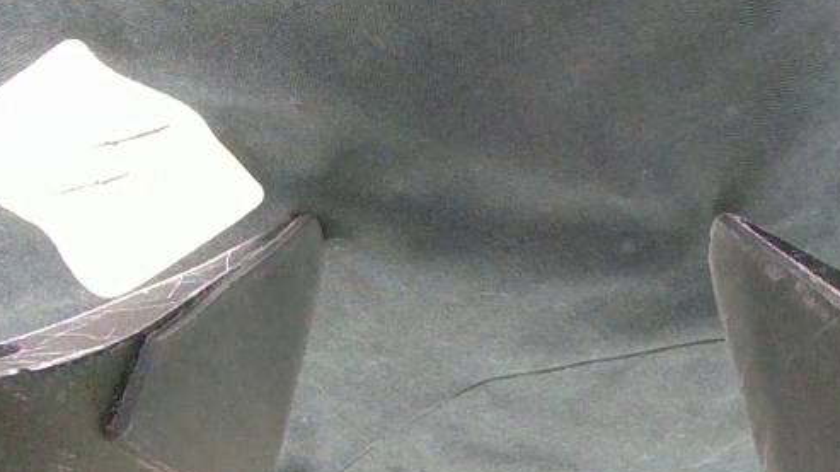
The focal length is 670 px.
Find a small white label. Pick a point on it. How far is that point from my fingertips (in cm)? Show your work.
Where the fingertips would meet: pixel (515, 233), depth ≈ 14.9 cm
Small white label: pixel (108, 167), depth ≈ 14.0 cm
Ahead = object depth - fingertip depth = 14.0 - 14.9 = -0.9 cm
Right of the fingertips ≈ -8.6 cm
Down from the fingertips ≈ -1.5 cm
Total distance = √(ahead² + right² + down²) = √((-0.9)² + (-8.6)² + (-1.5)²) = 8.8 cm
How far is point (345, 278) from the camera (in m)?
0.157
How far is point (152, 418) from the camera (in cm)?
8.2
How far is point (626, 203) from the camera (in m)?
0.146
